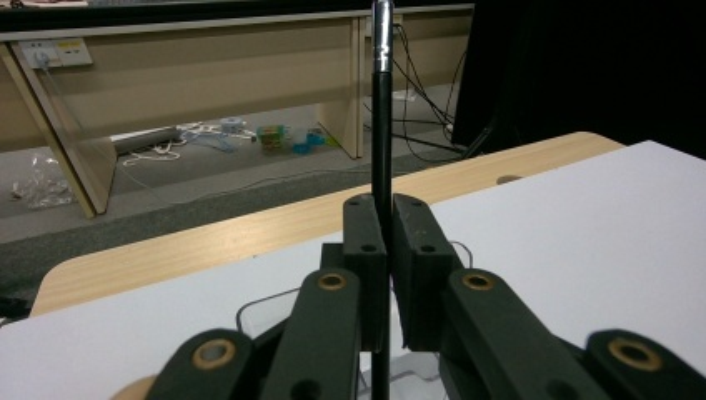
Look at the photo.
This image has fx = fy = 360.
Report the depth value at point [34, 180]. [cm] It's roughly 172.4 cm from the lens.
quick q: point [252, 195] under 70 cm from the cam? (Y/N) N
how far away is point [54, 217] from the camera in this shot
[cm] Roughly 149.8 cm.
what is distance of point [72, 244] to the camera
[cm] About 136.7 cm from the camera.
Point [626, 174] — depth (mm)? Around 466 mm.
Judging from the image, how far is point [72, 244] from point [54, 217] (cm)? ~24.2 cm
